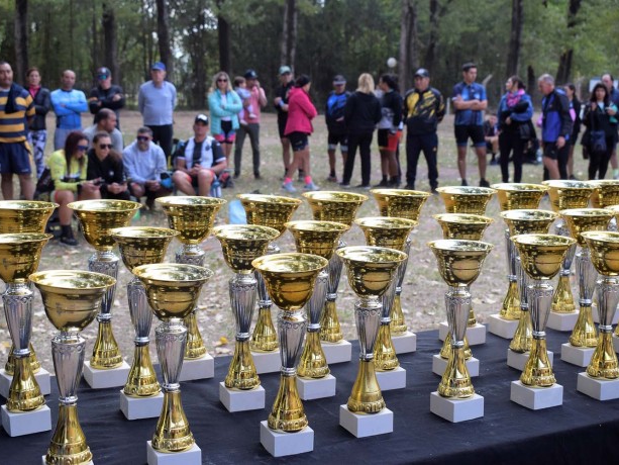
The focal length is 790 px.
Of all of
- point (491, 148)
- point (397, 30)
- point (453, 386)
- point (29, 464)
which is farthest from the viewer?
point (397, 30)

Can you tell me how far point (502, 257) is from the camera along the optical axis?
25.9 ft

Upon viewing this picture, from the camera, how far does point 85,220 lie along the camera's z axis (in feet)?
9.15

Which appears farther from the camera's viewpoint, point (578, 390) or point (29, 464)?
point (578, 390)

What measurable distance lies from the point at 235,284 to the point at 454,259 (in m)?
0.72

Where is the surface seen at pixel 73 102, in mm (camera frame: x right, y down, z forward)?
(-3009, -1652, 10092)

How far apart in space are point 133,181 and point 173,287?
6860 mm

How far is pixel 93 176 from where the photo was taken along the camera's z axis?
8077 mm

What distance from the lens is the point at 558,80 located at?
29490mm

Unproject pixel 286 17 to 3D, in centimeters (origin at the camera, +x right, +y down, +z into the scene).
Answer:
(-80, -737, 2722)

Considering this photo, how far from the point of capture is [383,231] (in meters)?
2.85

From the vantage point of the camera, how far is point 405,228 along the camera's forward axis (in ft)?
9.36

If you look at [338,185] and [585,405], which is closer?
[585,405]

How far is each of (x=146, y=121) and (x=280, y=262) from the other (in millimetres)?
8515

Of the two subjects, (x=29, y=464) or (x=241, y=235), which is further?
(x=241, y=235)

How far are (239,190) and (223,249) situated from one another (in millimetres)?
8807

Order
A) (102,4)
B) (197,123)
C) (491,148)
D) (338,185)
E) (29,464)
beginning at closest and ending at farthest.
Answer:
(29,464) → (197,123) → (338,185) → (491,148) → (102,4)

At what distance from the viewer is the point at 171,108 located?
1055cm

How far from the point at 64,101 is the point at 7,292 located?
26.5ft

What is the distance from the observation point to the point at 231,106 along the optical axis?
1102 cm

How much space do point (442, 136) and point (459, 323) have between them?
19732 millimetres

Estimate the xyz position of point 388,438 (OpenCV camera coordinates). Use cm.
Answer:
(25, 64, 248)

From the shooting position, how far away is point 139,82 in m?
50.6
